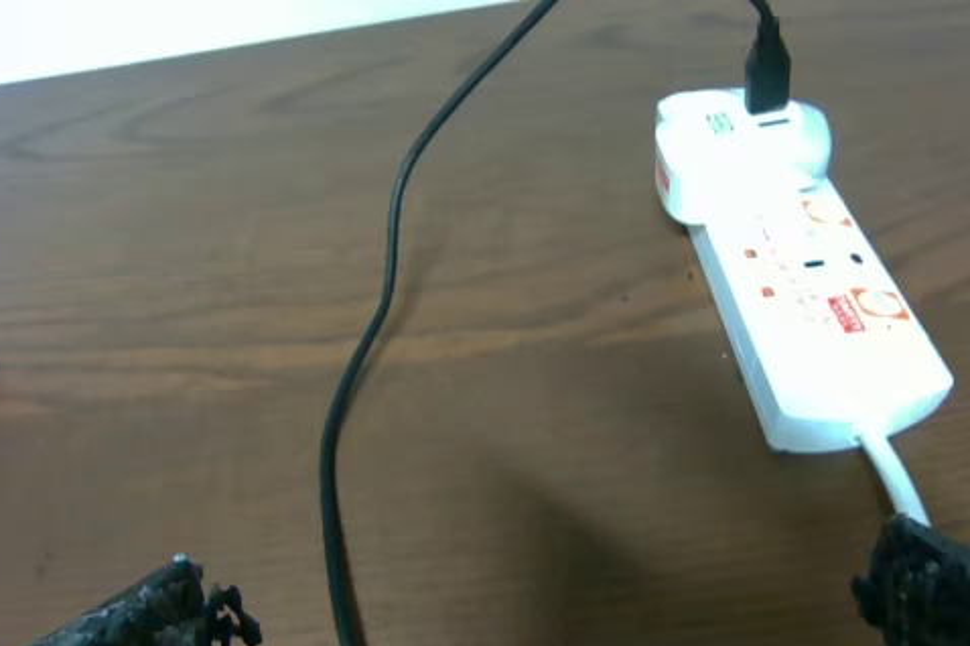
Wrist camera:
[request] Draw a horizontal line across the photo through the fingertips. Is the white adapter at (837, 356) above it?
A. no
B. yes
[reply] B
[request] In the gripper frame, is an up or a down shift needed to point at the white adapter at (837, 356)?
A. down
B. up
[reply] A
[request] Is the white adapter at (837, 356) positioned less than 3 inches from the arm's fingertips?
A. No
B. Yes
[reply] A
